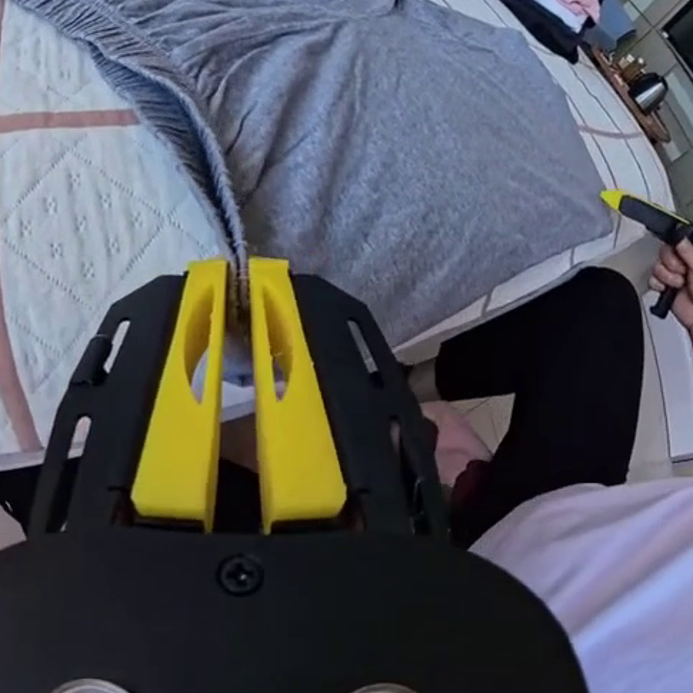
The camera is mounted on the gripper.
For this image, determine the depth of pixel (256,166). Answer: Approximately 0.219m.
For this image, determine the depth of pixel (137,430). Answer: Approximately 0.069m.
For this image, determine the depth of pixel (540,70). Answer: Approximately 0.550m.
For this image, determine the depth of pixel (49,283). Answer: Approximately 0.156m.
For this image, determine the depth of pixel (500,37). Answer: Approximately 0.503m.
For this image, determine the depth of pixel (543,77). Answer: Approximately 0.546m.
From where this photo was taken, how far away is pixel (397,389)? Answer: Depth: 0.090m.
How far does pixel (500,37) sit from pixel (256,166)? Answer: Roughly 0.555m in a straight line.
